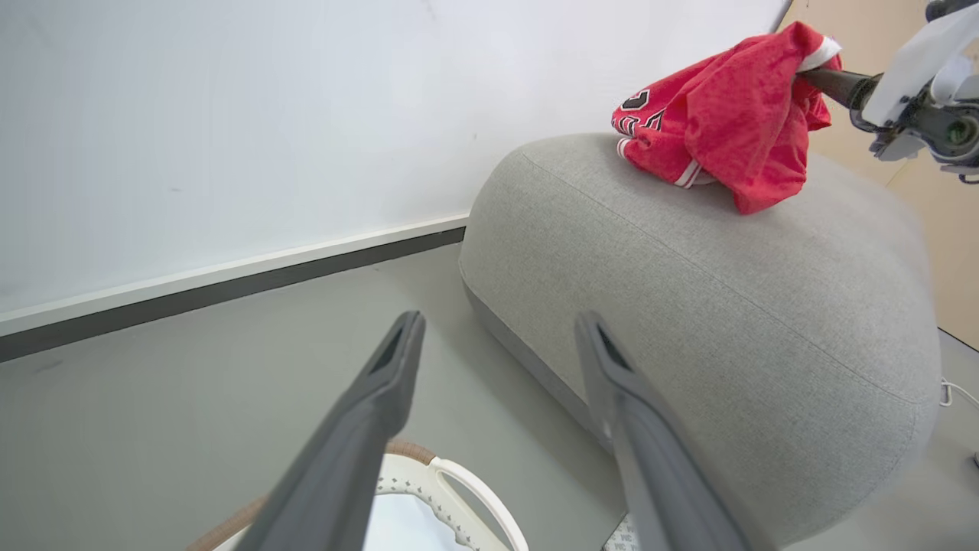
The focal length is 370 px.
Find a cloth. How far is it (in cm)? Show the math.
Position in the image: (722, 119)
Endpoints: (709, 58), (778, 202)
Span in pixels = √((778 - 709)² + (202 - 58)²) = 160 px
Physical span ≈ 16.8 cm
Distance = focal length × physical span / span in pixels = 370 × 16.8 / 160 = 38.9 cm
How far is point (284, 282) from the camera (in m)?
0.66
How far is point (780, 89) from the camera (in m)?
0.35
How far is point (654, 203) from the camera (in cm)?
41.8
